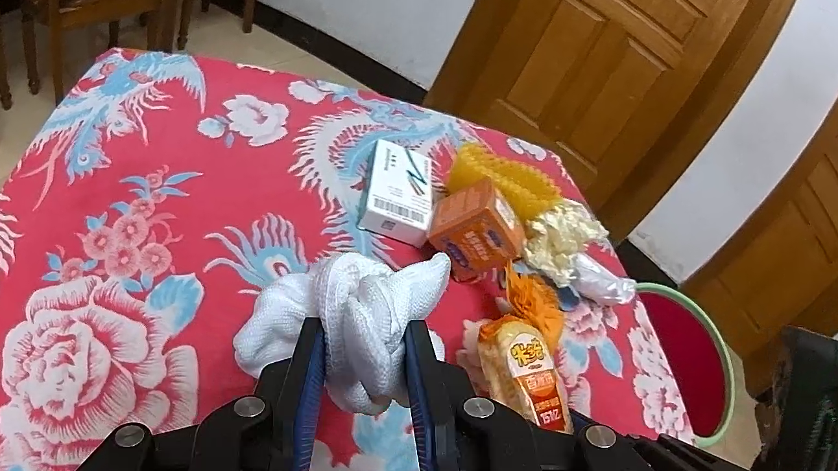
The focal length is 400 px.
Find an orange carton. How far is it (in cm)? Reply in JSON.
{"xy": [476, 226], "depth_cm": 24.5}
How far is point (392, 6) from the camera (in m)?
1.417
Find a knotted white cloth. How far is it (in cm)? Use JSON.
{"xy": [364, 302], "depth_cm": 11.4}
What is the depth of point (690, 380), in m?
0.411
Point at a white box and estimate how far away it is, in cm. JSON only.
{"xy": [397, 200], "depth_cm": 28.3}
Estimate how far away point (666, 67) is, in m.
1.127
